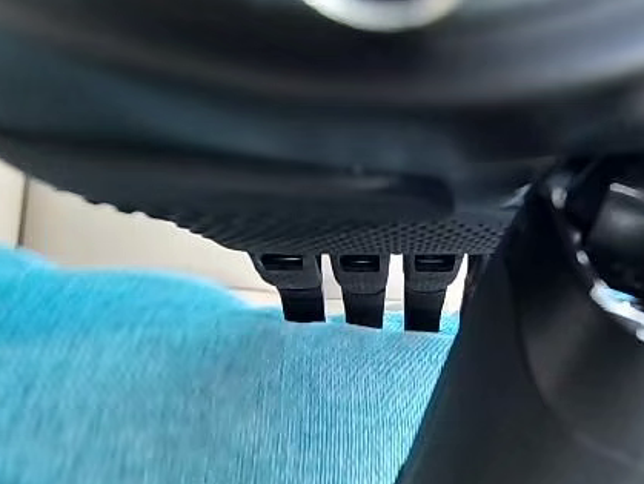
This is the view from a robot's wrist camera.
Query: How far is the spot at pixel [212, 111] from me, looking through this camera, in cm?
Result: I'd estimate 6.1 cm.
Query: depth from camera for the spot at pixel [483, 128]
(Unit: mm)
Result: The camera is 54 mm from the spot at pixel [483, 128].
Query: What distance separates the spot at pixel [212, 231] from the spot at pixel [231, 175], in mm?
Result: That's roughly 32 mm.
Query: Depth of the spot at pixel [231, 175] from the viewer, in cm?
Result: About 6.6 cm from the camera.
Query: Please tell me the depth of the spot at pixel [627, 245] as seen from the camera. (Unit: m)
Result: That's 0.063 m.
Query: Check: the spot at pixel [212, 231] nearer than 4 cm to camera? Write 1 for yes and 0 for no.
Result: 0
